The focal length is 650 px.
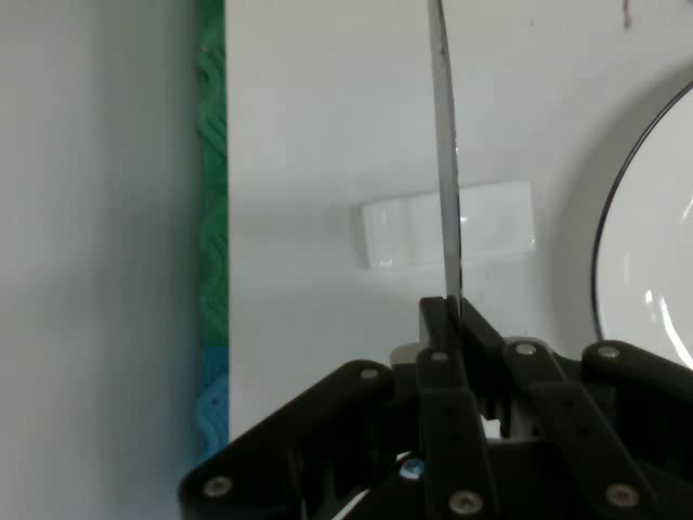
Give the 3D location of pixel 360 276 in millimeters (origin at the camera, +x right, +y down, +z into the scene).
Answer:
(6, 9, 322)

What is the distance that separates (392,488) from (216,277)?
465 millimetres

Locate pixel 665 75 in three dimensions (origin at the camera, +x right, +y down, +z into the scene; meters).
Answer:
(0.133, -0.077, 0.277)

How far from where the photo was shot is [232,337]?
34.3cm

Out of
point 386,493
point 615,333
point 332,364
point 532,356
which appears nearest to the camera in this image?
point 386,493

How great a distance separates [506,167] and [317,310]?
4.52 inches

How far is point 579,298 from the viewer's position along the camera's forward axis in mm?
288

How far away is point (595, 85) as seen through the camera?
0.28 metres

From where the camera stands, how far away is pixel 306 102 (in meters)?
0.33

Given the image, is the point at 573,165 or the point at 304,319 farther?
the point at 304,319

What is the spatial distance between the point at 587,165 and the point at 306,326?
152 mm

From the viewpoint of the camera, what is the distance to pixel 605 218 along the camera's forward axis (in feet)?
0.89

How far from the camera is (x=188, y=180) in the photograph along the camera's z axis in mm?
566

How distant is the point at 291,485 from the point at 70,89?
40.5 cm

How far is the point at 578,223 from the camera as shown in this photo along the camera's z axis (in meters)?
0.29

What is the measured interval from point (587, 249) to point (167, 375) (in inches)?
15.42

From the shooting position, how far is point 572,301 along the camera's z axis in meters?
0.29

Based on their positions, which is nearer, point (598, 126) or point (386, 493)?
point (386, 493)

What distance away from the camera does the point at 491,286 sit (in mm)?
297

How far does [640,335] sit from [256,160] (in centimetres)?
19.6

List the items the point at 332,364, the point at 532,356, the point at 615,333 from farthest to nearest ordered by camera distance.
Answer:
the point at 332,364 → the point at 615,333 → the point at 532,356

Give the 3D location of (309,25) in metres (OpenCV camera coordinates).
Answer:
(-0.019, -0.115, 0.323)

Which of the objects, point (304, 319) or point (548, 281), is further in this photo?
point (304, 319)
